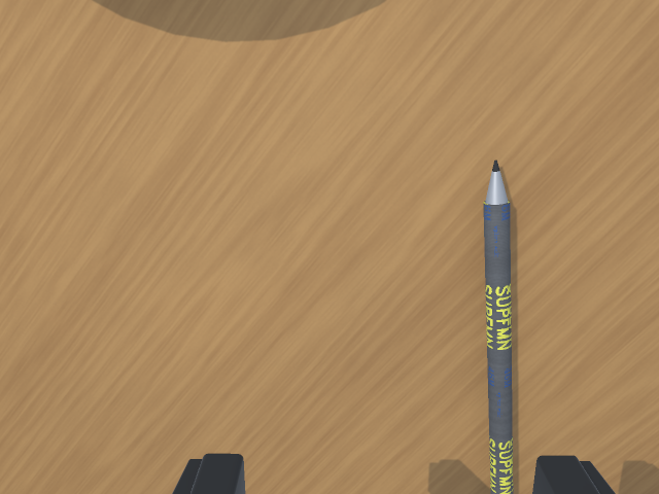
> What is the distance between the camera and the pen at column 498, row 332, in inches? Use a full sentence.
The depth of the pen at column 498, row 332 is 6.7 inches.
> Range to the spot at column 493, row 94, in inches? Use a full sentence.
Measured from the camera, the spot at column 493, row 94 is 6.1 inches away.
> please estimate depth for the spot at column 522, row 422
Give it in inches. Use a full sentence.
The range from the camera to the spot at column 522, row 422 is 7.4 inches.
